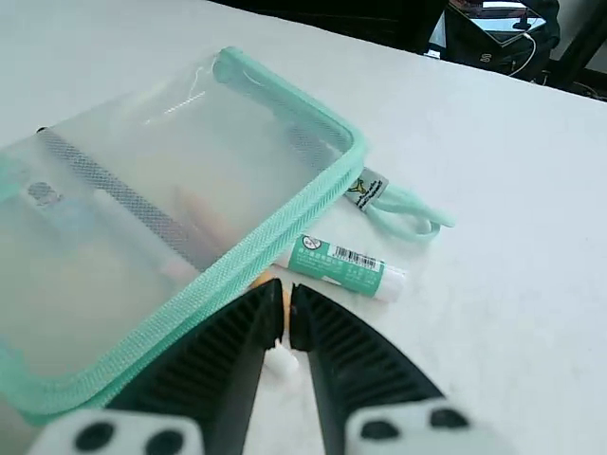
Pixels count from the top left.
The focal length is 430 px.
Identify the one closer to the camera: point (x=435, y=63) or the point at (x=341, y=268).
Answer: The point at (x=341, y=268).
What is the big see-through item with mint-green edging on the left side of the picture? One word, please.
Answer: Pouch
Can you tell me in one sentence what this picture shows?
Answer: A dark gripper reaches over a white table where a translucent mesh pouch with mint-green trim lies beside a green-and-white tube and a few other small items.
